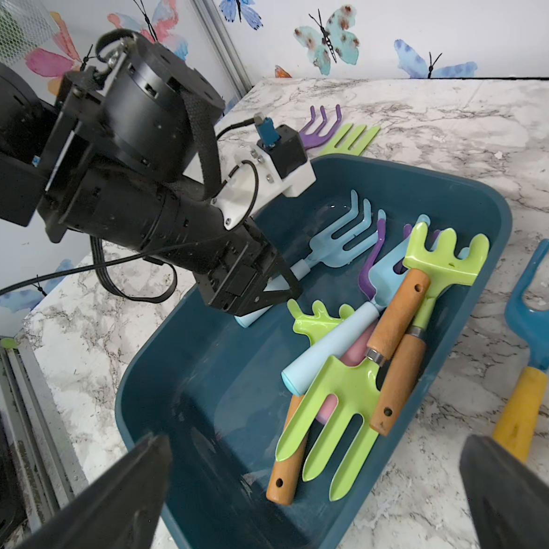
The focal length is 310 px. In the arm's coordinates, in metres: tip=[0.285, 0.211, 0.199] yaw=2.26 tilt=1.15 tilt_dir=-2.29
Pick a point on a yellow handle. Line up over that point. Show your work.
Yellow handle: pixel (521, 412)
Going straight down, the gripper lands at: (391, 507)
Gap right in the picture ~ 0.102 m
Gap up in the picture ~ 0.050 m
Picture right, in the arm's axes = (cos(yaw), sin(yaw)) = (cos(2.26), sin(2.26)) = (-0.636, 0.772)
Picture up, in the arm's axes = (-sin(yaw), cos(yaw)) = (-0.772, -0.636)
Move = gap right * picture right + gap up * picture up = 0.102 * (-0.636, 0.772) + 0.050 * (-0.772, -0.636) = (-0.103, 0.047) m
Goal = tip + move = (0.285, 0.211) + (-0.103, 0.047) = (0.182, 0.258) m
Length of the move = sqrt((-0.103)**2 + 0.047**2) = 0.113 m
Lined up to begin with (within 0.02 m)? 0.113 >= 0.02, so no
